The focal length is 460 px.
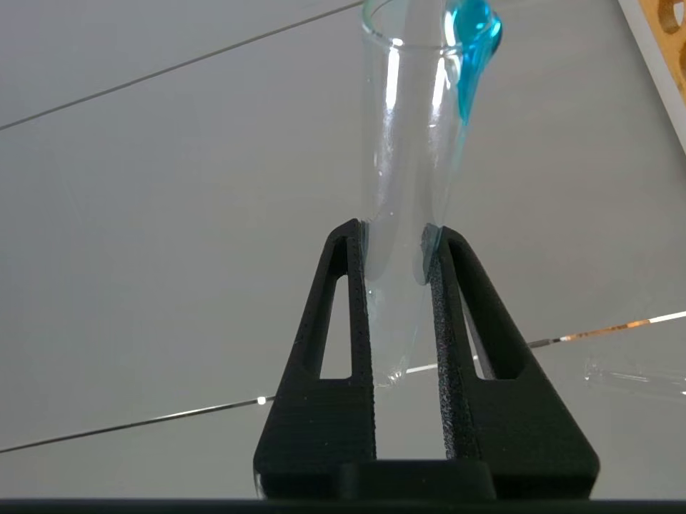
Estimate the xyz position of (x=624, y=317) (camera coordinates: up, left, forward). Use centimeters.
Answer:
(-5.1, -24.0, 38.5)

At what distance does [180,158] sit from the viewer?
505 mm

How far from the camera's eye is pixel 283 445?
0.072 meters

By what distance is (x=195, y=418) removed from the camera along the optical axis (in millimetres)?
457

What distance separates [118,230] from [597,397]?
497mm

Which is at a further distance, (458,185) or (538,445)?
(458,185)

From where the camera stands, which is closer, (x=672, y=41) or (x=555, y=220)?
(x=672, y=41)

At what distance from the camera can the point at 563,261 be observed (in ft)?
1.336

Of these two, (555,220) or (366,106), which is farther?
(366,106)

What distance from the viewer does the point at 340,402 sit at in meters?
0.078

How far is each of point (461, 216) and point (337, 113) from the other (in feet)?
0.547

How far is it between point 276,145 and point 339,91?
3.41 inches

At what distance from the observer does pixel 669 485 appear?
0.350 m

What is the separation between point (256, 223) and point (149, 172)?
14.1 cm

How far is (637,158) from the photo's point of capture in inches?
16.10

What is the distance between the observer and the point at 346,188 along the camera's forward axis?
1.519ft

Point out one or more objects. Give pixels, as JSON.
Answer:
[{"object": "tube", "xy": [413, 178]}]

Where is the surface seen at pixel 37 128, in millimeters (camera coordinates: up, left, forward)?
(153, 361, 549)
